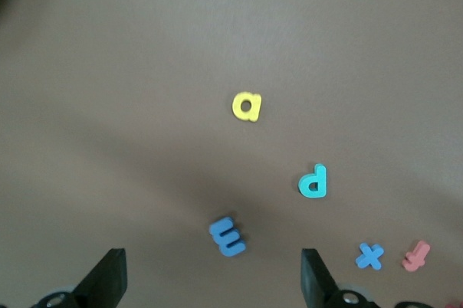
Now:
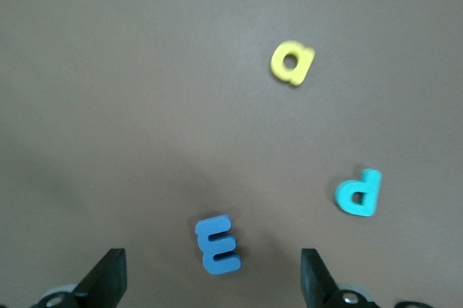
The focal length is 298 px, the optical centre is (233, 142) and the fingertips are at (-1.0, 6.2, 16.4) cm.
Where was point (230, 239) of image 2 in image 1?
[235, 232]
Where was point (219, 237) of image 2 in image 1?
[227, 233]
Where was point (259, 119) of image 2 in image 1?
[233, 148]
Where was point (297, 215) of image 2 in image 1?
[276, 206]
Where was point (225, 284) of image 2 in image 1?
[238, 260]
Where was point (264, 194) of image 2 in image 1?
[250, 197]
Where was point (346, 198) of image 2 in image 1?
[306, 187]
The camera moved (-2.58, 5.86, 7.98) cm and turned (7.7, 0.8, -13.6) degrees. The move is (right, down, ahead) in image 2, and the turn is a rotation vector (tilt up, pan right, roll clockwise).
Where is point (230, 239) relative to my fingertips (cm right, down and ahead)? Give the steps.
Same point in image 1: (235, 232)
Lens distortion: small
Corrected for the turn = (235, 232) rotated by (-7.7, -0.8, 13.6) degrees = (204, 275)
Shift in y = 275 - 239 = 36 px
Pixels from centre = 275 - 142 = 133 px
Depth = (focal length × move down - pixels from centre × move ahead) / shift = (298 × 5.86 - 133 × 7.98) / 36 = (1746.28 - 1061.34) / 36 = 684.94 / 36 = 19.0 cm
Right of the camera = (x - centre x) × depth / focal length = (230 - 233) × 19.0 / 298 = -0.2 cm
Down from the camera = (y - centre y) × depth / focal length = (239 - 142) × 19.0 / 298 = 6.2 cm
Offset = (right, down, depth) - fingertips = (-0.2, 6.2, 19.0) - (-1.0, 6.2, 16.4) = (0.8, 0.0, 2.6) cm
Between the fingers? no
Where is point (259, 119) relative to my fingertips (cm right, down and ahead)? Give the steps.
Same point in image 1: (233, 148)
Lens distortion: small
Corrected for the turn = (233, 148) rotated by (-7.7, -0.8, 13.6) degrees = (223, 187)
Shift in y = 187 - 119 = 68 px
Pixels from centre = 187 - 142 = 45 px
Depth = (focal length × move down - pixels from centre × move ahead) / shift = (298 × 5.86 - 45 × 7.98) / 68 = (1746.28 - 359.1) / 68 = 1387.18 / 68 = 20.4 cm
Right of the camera = (x - centre x) × depth / focal length = (259 - 233) × 20.4 / 298 = 1.8 cm
Down from the camera = (y - centre y) × depth / focal length = (119 - 142) × 20.4 / 298 = -1.6 cm
Offset = (right, down, depth) - fingertips = (1.8, -1.6, 20.4) - (-1.0, 6.2, 16.4) = (2.8, -7.8, 4.0) cm
Between the fingers? no
